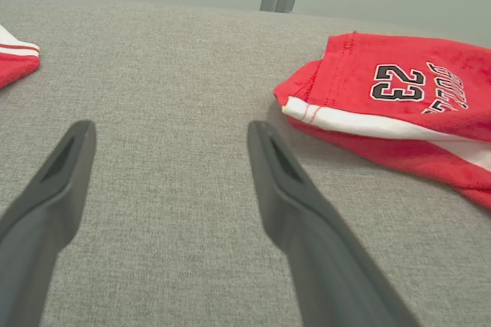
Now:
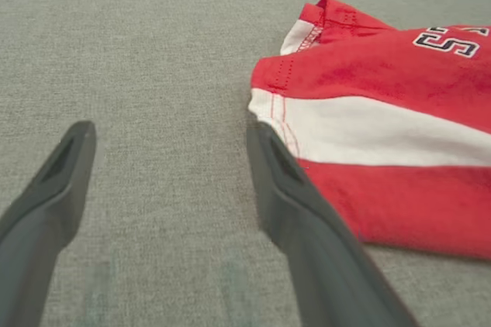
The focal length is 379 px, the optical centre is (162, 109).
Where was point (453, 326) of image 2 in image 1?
[429, 230]
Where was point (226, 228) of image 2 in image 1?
hidden
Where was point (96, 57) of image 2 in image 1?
[188, 51]
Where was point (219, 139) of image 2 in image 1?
[277, 111]
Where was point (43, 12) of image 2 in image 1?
[143, 17]
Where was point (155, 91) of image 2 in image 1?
[232, 77]
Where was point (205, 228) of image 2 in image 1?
hidden
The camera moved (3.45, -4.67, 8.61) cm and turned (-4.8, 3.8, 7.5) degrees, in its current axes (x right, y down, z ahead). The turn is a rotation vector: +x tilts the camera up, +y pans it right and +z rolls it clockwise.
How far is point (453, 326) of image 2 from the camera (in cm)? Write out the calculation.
Match in image 1: (429, 230)
Lens distortion: too large to triangulate
Depth ≈ 12.9 cm
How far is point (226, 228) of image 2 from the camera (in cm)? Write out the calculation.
Match in image 1: hidden, so can't triangulate
Depth ≈ 15.5 cm
